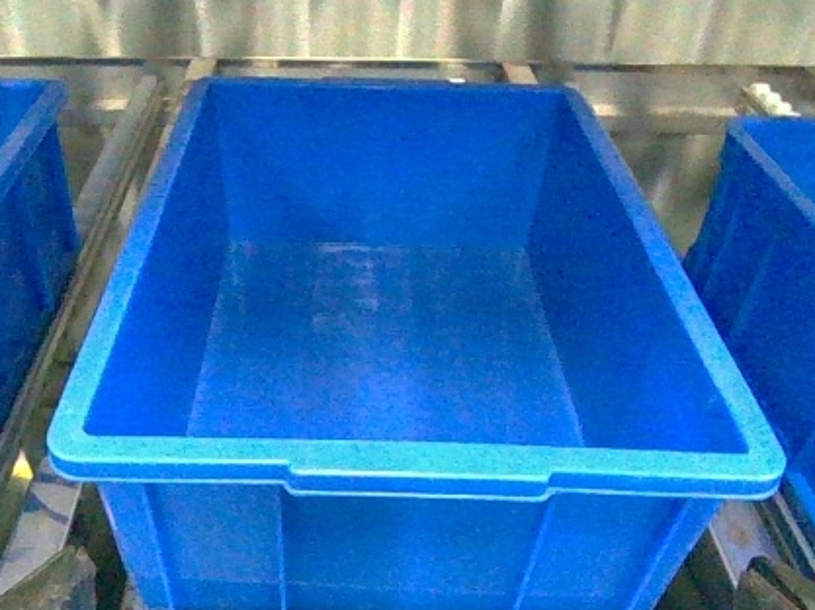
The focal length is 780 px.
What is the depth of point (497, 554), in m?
0.438
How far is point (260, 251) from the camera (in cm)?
84.6
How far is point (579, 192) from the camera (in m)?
0.674
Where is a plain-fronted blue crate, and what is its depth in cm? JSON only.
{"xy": [407, 374], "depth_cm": 68.2}
